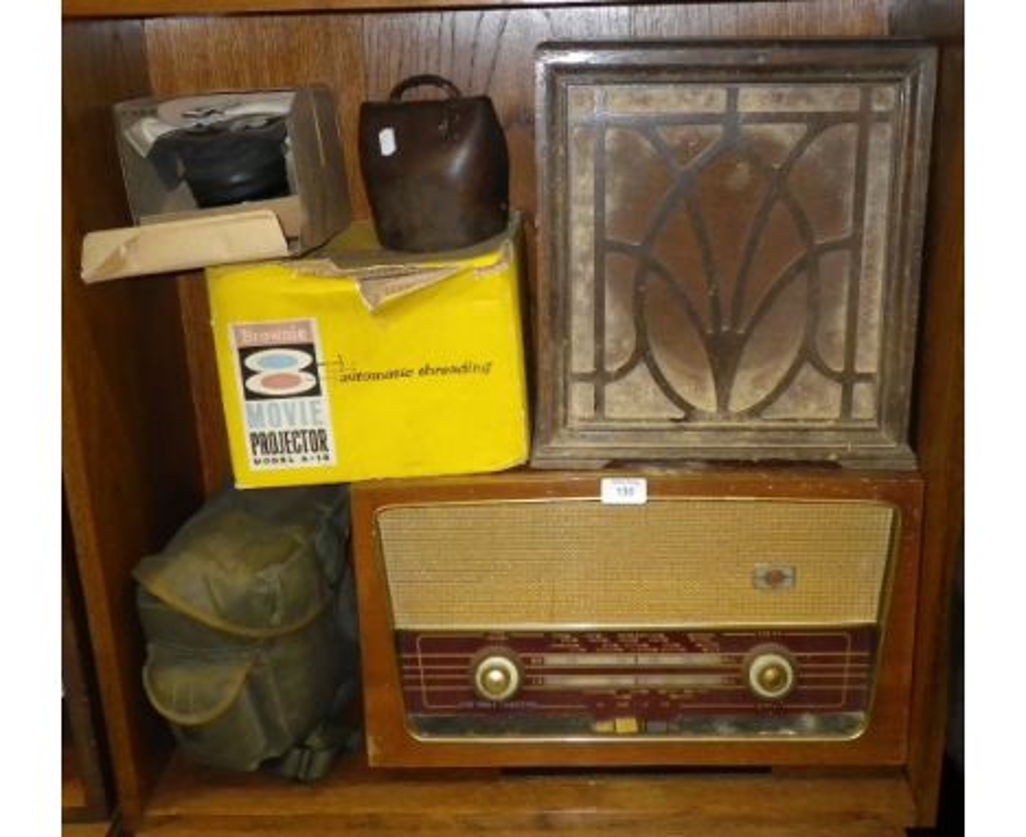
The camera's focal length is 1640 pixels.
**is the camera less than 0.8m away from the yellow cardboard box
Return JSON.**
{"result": false}

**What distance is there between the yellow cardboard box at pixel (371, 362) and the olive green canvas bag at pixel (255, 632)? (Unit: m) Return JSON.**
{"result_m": 0.28}

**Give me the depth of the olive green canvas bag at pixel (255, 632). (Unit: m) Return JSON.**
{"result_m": 1.54}

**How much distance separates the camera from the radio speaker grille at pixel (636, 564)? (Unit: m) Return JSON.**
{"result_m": 1.54}

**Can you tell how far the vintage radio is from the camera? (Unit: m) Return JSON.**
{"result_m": 1.56}

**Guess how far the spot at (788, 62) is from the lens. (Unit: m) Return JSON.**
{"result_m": 1.45}

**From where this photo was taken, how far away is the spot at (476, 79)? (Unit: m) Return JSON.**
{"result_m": 1.76}

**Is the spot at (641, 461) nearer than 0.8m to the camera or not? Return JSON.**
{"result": false}

